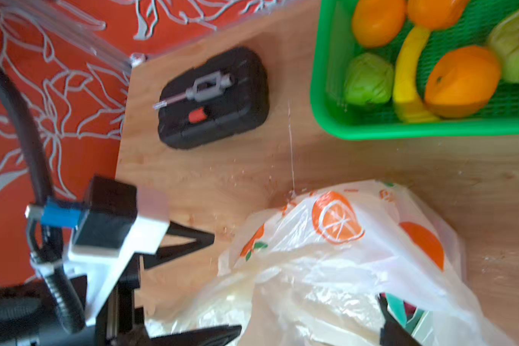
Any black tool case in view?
yep
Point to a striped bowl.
no striped bowl in view
